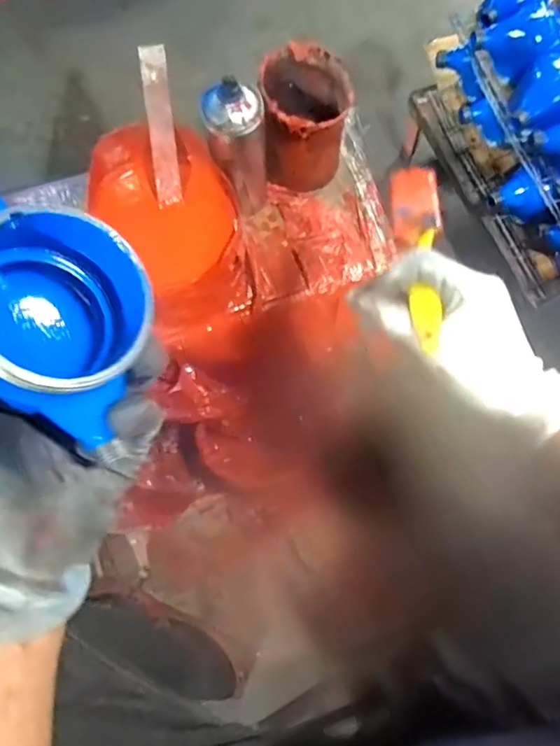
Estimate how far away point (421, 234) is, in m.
0.40
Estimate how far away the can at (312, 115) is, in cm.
68.1
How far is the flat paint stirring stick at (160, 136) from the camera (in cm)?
56.8
